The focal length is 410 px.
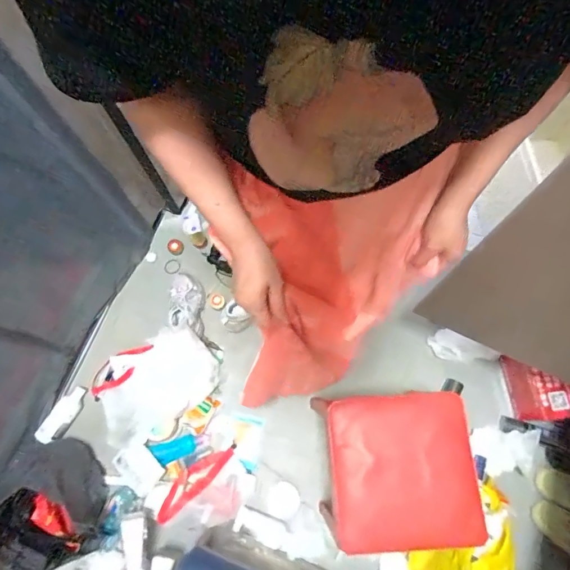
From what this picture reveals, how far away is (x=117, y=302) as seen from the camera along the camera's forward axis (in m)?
1.376

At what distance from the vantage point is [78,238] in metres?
1.232

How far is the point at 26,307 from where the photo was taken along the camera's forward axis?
45.61 inches

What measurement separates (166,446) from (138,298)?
0.497m

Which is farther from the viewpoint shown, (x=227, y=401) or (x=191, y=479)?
(x=227, y=401)

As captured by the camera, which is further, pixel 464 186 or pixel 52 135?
pixel 52 135

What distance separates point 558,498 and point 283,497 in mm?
745

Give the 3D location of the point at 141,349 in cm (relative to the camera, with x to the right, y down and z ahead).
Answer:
(-44.0, 19.7, 124.1)

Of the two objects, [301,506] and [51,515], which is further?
[301,506]

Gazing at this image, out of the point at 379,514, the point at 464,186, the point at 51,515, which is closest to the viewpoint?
the point at 464,186

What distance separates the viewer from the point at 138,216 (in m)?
1.364

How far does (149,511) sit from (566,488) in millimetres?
1125

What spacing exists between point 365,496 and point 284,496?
45.0 centimetres

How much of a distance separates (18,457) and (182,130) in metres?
1.150

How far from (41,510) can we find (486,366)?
1.282 m

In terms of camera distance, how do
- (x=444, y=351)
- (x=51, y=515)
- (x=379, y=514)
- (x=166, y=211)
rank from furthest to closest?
(x=166, y=211), (x=444, y=351), (x=51, y=515), (x=379, y=514)

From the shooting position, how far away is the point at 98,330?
134.4 cm

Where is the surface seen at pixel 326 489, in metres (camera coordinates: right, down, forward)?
(0.118, 0.587, 1.162)

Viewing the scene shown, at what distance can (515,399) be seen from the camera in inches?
45.88

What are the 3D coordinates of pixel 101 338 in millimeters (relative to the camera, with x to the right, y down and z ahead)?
(-609, 178, 1345)

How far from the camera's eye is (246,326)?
1.307m

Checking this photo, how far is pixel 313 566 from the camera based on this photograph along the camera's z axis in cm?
107.9

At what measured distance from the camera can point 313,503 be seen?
45.48 inches
